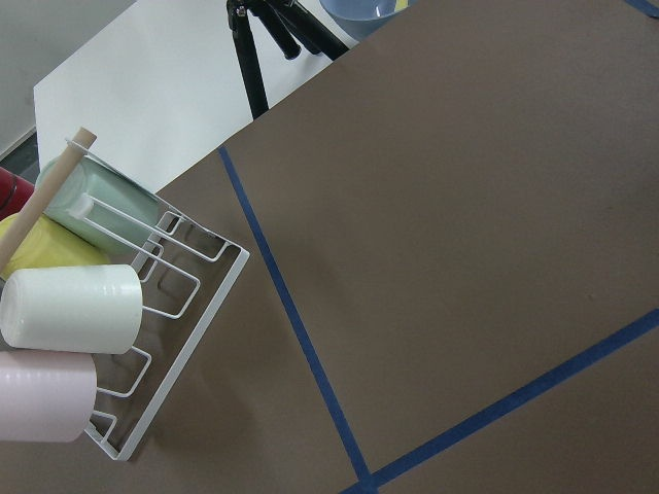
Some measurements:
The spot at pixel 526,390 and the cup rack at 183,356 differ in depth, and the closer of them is the spot at pixel 526,390.
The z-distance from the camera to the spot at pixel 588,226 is 35.3 cm.
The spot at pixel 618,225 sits 34.5 cm from the camera.
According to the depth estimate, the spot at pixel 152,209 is 44.3 cm from the camera.
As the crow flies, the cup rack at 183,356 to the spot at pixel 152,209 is 14.1 cm.
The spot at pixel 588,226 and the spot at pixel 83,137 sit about 38.6 cm from each other.
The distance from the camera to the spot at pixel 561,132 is 39.1 cm.
